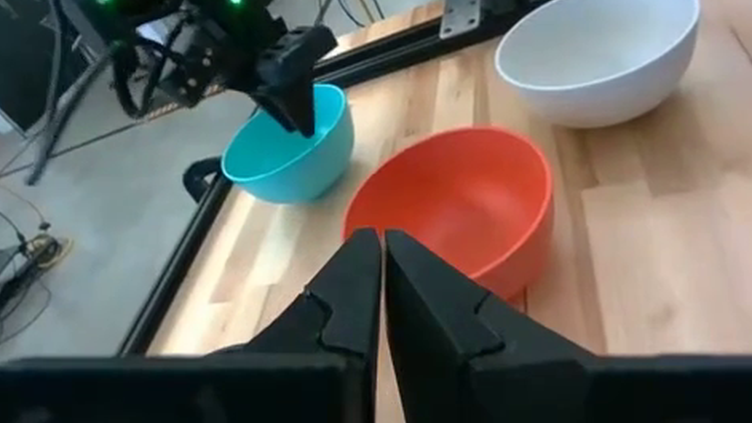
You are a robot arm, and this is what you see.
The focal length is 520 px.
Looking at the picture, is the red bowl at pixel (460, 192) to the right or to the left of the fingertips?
right
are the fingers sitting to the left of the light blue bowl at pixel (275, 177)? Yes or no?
no
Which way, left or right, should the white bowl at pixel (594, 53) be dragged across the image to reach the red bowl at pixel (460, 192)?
left
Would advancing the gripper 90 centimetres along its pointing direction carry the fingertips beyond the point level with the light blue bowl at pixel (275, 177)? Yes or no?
yes
